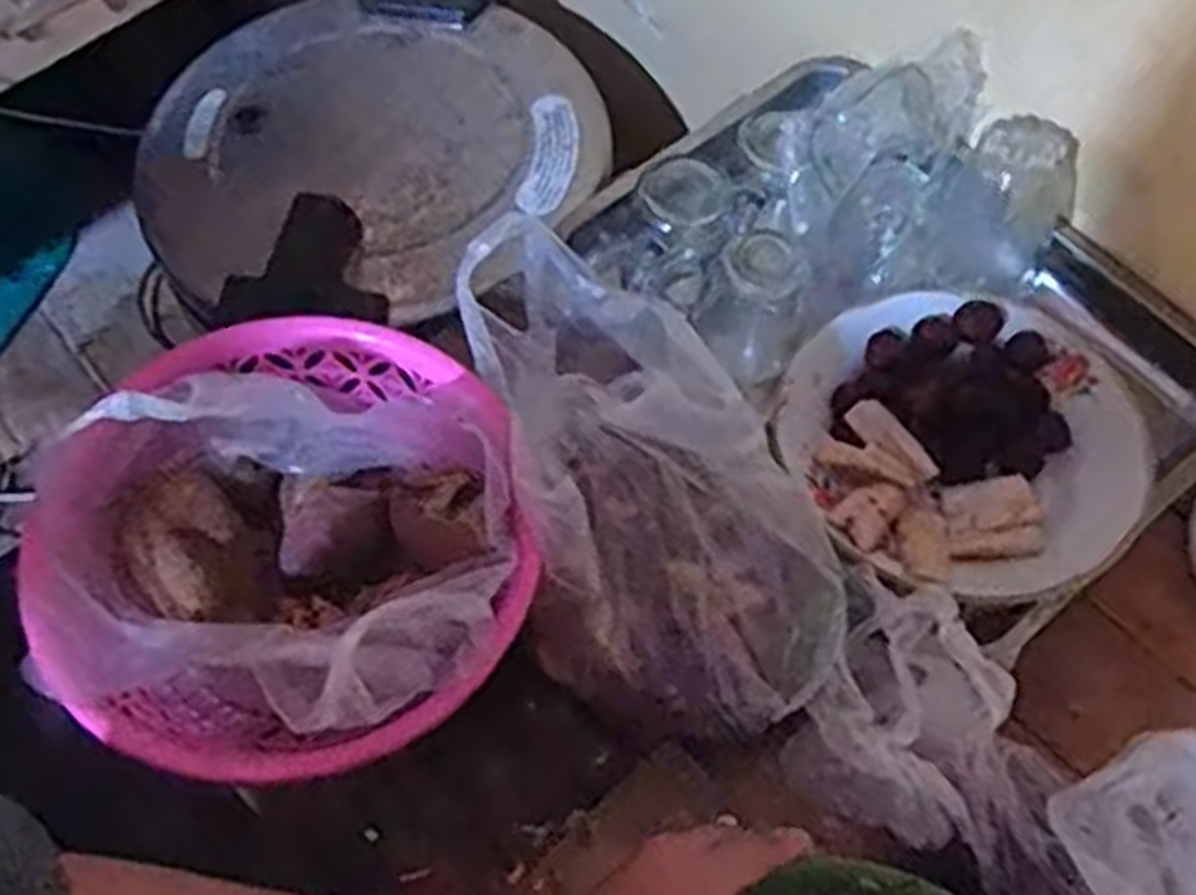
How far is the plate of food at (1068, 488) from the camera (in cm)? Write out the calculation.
Opposite edges: (822, 327), (1117, 546)
Physical size ≈ 21.9 cm
Apparent size = sqrt((1117 - 822)^2 + (546 - 327)^2) = 367 px
Focal length ≈ 1150 px
Depth = focal length * physical size / apparent size = 1150 * 21.9 / 367 = 68.6 cm
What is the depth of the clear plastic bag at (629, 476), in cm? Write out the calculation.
Opposite edges: (538, 221), (653, 733)
Physical size ≈ 29.2 cm
Apparent size = sqrt((653 - 538)^2 + (733 - 221)^2) = 525 px
Depth = focal length * physical size / apparent size = 1150 * 29.2 / 525 = 64.0 cm
